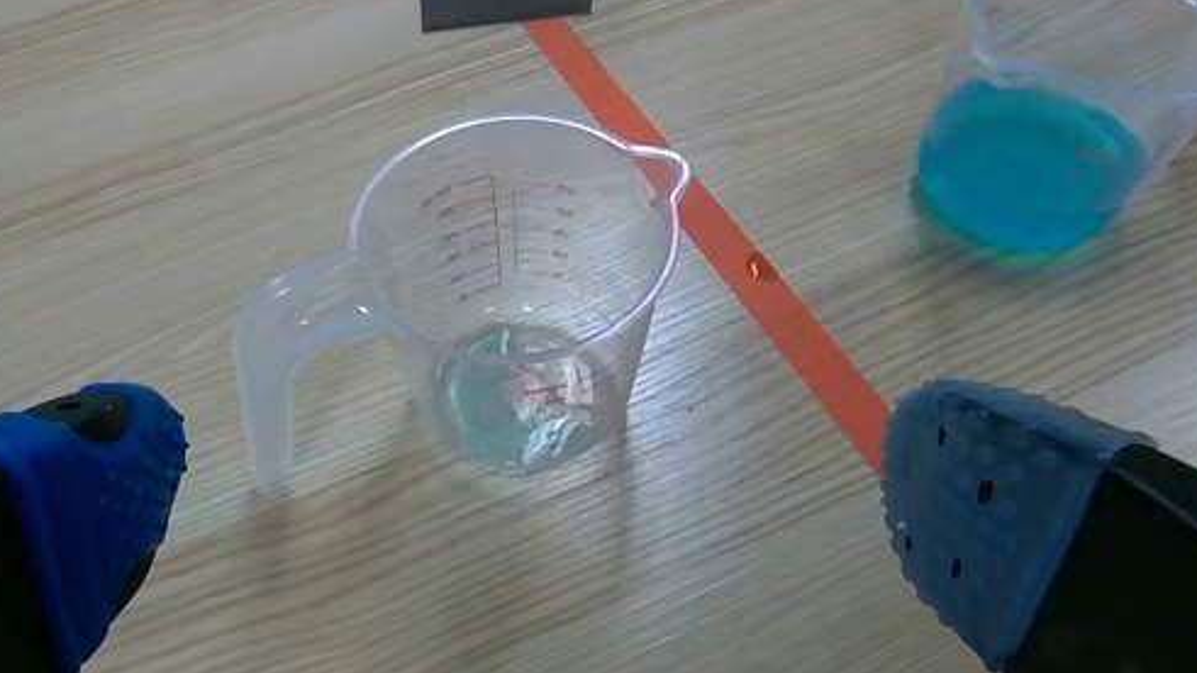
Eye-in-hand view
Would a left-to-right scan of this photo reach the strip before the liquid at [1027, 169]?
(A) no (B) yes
(B) yes
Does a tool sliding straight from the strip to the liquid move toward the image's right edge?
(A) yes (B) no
(A) yes
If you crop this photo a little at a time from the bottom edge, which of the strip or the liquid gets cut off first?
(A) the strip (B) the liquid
(A) the strip
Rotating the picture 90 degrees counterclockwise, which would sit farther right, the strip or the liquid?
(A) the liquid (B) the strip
(B) the strip
